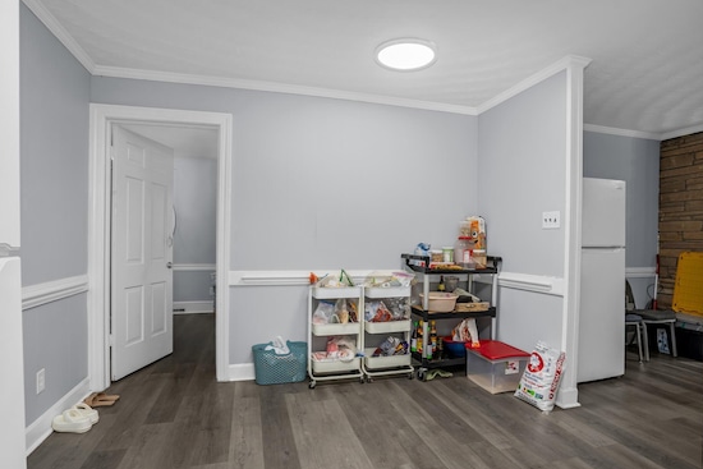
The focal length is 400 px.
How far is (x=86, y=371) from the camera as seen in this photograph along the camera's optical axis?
2995mm

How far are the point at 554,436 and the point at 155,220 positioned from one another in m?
3.65

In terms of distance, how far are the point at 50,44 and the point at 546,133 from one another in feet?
11.1

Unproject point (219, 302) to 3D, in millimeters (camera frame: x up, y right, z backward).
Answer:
(-555, -1074, -3293)

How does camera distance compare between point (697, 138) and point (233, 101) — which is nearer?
point (233, 101)

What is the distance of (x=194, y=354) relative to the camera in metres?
4.03

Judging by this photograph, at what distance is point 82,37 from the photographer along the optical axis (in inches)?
107

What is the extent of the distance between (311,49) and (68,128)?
1.70 metres

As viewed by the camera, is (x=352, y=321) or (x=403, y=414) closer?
(x=403, y=414)

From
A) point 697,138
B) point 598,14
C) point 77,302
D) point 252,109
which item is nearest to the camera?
point 598,14

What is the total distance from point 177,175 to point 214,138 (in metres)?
1.53

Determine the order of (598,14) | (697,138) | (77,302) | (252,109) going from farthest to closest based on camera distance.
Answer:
1. (697,138)
2. (252,109)
3. (77,302)
4. (598,14)

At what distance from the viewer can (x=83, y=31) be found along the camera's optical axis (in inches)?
105

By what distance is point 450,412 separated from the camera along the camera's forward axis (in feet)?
8.72

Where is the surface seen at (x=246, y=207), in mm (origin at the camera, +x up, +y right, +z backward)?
(218, -867, -3361)

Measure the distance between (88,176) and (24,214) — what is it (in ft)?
3.01

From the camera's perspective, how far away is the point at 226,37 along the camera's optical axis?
2682 mm

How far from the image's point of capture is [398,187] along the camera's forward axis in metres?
3.71

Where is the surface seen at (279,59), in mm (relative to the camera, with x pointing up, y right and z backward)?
(1265, -518, -2973)

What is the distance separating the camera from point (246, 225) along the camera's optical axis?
3.36 meters

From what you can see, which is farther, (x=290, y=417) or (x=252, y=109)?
(x=252, y=109)

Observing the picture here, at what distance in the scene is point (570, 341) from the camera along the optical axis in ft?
9.16

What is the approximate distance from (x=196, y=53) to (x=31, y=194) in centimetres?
139
